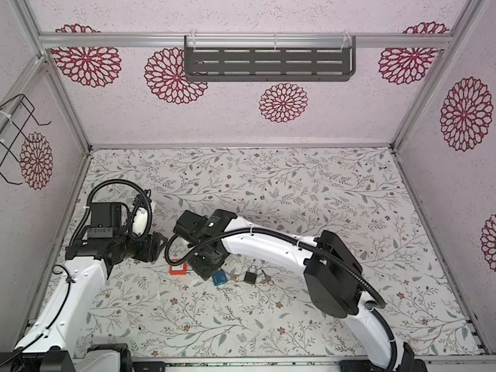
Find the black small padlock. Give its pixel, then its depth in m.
(251, 278), 0.915 m
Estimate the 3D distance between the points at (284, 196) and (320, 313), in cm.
38.1
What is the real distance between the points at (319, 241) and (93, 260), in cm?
38.8
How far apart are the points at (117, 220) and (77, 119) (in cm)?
64.2
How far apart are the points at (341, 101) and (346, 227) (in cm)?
43.9
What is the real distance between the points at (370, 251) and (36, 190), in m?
1.00
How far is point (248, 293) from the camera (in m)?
0.89
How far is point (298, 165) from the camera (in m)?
1.18
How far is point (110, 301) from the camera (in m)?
0.88
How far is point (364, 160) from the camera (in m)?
1.20
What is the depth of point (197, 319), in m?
0.84
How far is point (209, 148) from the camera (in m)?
1.24
